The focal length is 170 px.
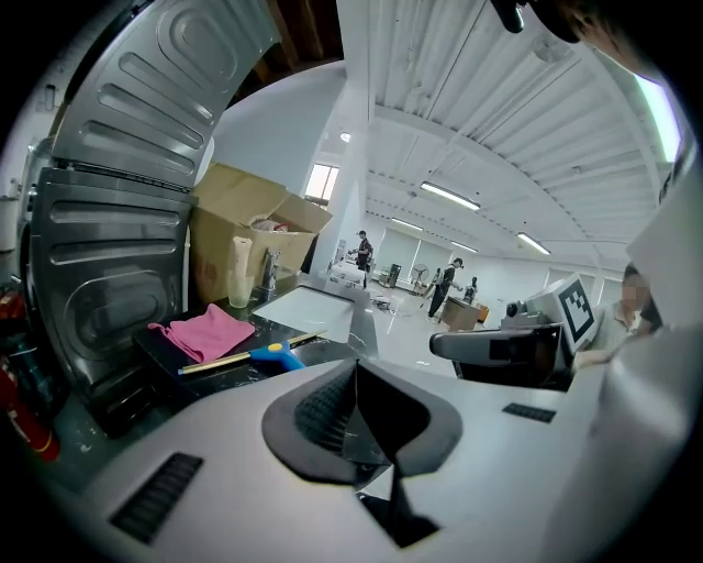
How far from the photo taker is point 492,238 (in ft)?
11.576

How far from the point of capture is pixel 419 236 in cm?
401.7

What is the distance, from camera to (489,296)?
160.24 inches

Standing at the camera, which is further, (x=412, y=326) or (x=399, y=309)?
(x=399, y=309)

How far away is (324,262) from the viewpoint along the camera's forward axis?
6.705 ft

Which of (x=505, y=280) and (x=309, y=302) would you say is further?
(x=505, y=280)

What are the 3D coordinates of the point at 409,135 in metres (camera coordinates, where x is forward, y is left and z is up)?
(1.792, -0.794, 1.982)

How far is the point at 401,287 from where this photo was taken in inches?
172.80

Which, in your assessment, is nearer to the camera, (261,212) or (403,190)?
(261,212)

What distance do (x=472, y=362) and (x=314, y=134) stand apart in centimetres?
157.4

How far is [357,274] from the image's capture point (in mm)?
2104

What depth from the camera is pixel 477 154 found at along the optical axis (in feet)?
4.670

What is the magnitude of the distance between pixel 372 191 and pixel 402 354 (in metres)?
3.688

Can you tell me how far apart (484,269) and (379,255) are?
3.204m

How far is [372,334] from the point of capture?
20.69 inches

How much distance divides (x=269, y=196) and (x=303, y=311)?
1.507ft

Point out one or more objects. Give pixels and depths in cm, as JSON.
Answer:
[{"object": "squeegee", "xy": [266, 355], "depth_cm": 26.7}]

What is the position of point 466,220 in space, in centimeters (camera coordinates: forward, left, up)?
(365.4, -296.4, 152.5)
